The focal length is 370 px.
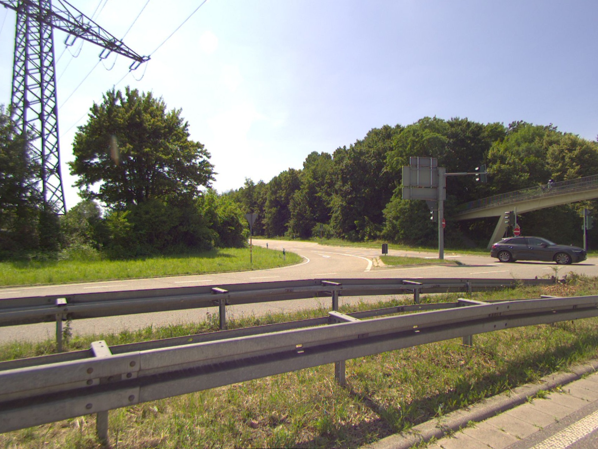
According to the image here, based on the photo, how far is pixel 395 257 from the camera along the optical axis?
22787 mm

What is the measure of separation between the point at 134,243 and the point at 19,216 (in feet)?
22.8

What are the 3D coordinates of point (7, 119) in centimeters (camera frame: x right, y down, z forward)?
(-1683, -581, 2039)

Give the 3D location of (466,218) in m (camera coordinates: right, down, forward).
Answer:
(25.94, -0.93, 58.83)

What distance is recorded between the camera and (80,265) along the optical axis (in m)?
15.6

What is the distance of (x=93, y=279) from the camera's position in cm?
1288

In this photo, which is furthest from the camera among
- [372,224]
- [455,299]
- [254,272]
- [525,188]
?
[372,224]

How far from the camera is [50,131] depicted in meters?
26.7

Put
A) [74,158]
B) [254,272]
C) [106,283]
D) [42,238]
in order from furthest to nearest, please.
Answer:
[74,158], [42,238], [254,272], [106,283]

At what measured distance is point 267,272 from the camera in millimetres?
15957

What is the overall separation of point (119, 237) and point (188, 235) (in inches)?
224

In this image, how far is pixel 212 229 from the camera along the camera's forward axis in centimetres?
2956

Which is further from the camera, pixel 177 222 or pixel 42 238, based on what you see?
pixel 177 222

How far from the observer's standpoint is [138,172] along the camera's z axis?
2849cm

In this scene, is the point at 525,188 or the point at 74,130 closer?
the point at 74,130

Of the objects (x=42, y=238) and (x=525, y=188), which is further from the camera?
(x=525, y=188)

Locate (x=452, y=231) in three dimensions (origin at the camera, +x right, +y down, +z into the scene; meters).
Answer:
(20.65, 0.96, 51.05)

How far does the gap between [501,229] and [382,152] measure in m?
22.7

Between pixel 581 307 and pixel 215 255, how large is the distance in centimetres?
1925

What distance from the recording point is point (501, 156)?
177 feet

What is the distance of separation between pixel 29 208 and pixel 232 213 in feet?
61.0

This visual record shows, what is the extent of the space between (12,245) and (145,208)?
23.6 ft

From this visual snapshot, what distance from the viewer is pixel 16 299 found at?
8.67 meters
